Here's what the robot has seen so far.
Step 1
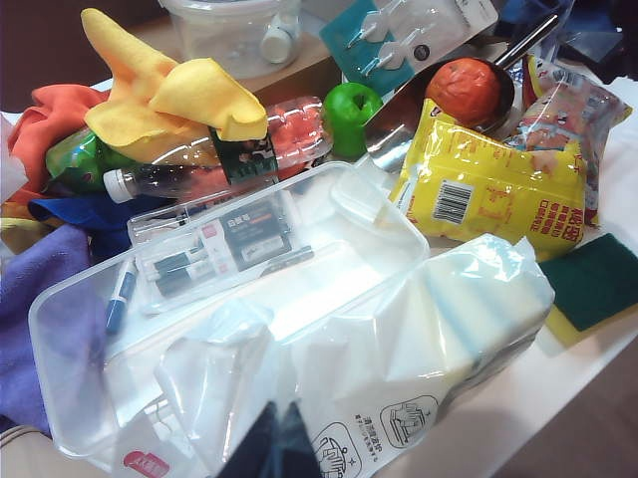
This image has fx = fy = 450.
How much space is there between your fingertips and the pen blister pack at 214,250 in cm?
38.0 centimetres

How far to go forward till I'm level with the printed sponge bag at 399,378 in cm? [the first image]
13.9 centimetres

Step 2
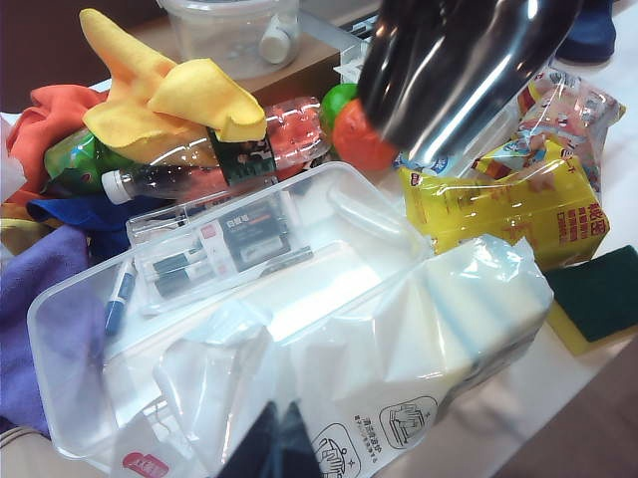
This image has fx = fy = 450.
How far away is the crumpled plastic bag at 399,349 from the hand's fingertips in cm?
20.1 centimetres

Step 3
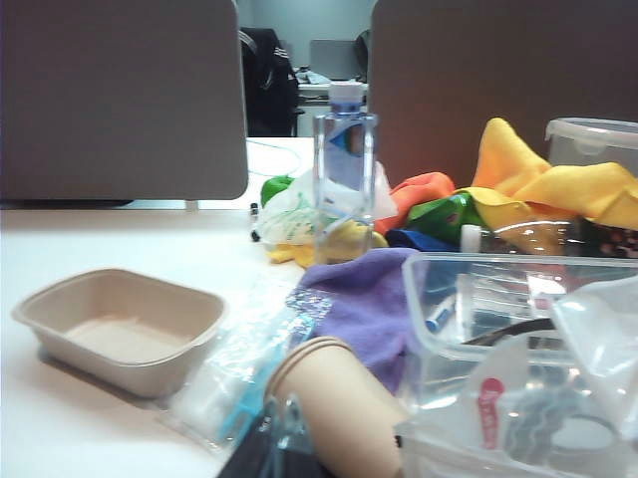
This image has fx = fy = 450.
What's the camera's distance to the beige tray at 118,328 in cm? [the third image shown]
44.6 centimetres

